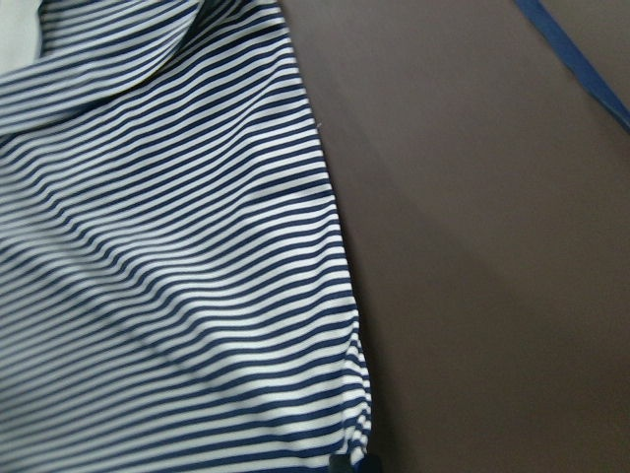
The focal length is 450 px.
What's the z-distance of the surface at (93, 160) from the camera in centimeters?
27.6 centimeters

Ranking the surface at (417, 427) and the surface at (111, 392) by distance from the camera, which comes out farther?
the surface at (111, 392)

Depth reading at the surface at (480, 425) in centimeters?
22.0 centimeters

